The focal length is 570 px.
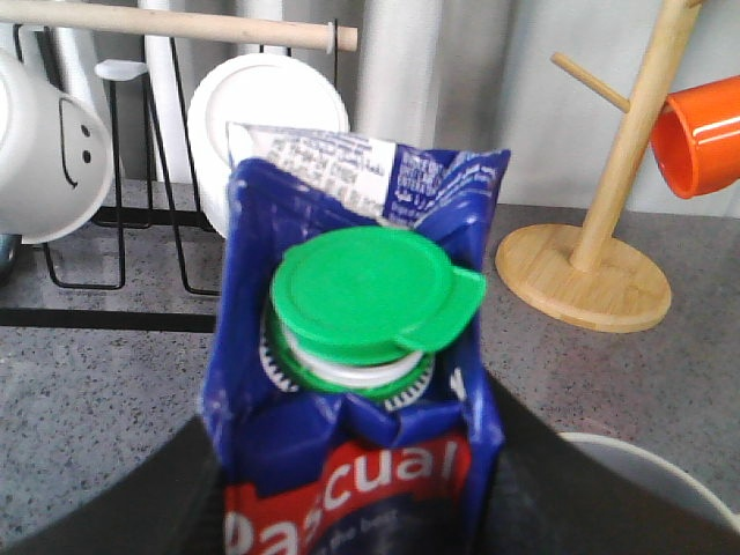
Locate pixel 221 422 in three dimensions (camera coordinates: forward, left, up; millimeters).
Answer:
(79, 21, -24)

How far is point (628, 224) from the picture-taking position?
1.747 feet

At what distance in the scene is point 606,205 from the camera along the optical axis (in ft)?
1.379

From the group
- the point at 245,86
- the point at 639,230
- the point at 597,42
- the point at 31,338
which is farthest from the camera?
the point at 639,230

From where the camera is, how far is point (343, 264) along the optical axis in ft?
0.297

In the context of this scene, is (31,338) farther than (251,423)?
Yes

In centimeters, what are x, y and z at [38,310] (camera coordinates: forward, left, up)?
(35.4, 20.6, -3.6)

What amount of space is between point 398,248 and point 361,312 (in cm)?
1.5

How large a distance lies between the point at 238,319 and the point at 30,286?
0.350 metres

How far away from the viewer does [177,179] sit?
1.662 ft

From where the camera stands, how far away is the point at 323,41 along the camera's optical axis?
1.056 feet

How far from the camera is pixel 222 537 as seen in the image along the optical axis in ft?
0.269

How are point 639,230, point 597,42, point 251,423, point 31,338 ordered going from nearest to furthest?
point 251,423 < point 31,338 < point 597,42 < point 639,230

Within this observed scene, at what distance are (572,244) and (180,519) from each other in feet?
1.476

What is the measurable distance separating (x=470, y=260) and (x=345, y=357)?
0.029 metres

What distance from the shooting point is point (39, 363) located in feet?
1.059

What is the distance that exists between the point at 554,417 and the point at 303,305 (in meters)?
0.282

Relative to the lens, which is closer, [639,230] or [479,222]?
[479,222]

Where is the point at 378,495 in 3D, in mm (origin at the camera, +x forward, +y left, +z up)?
(90, -1, -38)

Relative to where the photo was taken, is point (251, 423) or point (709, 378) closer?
point (251, 423)

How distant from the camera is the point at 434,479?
0.091m

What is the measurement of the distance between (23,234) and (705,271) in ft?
1.629

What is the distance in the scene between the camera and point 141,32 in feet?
1.042
